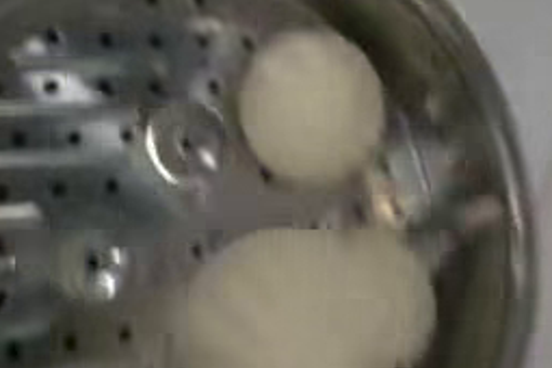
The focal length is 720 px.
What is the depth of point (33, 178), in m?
0.32
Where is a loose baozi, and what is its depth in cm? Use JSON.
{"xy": [312, 107], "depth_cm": 33.7}
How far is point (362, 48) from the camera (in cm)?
37.9
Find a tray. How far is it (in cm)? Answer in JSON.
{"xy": [31, 224], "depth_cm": 31.6}
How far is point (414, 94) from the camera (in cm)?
37.2
